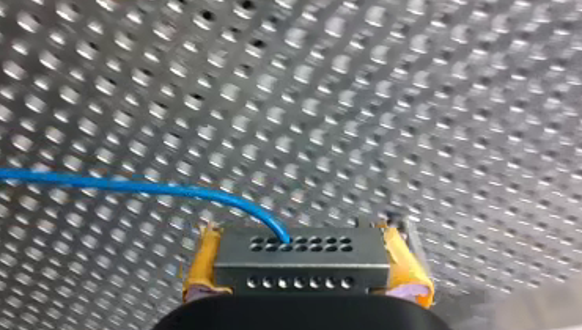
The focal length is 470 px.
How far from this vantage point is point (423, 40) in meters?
0.240

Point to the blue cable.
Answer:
[90, 183]

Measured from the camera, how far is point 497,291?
35.5 centimetres

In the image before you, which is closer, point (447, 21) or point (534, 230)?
point (447, 21)

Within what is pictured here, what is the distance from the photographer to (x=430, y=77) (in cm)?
25.2

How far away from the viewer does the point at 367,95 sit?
25.7 cm

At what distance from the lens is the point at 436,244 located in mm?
324

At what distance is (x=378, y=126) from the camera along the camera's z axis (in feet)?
0.879

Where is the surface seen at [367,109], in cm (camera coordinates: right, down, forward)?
(4.2, -3.1, 26.3)

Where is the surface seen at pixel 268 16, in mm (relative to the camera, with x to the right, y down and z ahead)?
(-11, -72, 231)

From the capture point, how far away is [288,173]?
28.6cm

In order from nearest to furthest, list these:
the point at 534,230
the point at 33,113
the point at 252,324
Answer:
the point at 252,324
the point at 33,113
the point at 534,230

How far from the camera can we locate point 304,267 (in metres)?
0.109

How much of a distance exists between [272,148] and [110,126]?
0.090 meters

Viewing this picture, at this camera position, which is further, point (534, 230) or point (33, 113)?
point (534, 230)

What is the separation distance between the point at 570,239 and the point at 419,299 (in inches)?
10.54

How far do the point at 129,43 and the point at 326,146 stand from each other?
0.118 metres

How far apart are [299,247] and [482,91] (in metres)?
0.184
